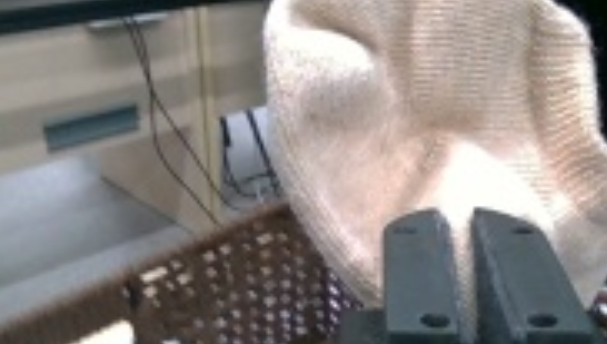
The point at (235, 141) and the sock seen at (431, 111) differ in depth, and the closer of them is the sock seen at (431, 111).
Along the camera's viewing axis, the point at (191, 148) is 1.88 metres out.
In camera coordinates, the point at (198, 168) has a depth of 1.92 metres.
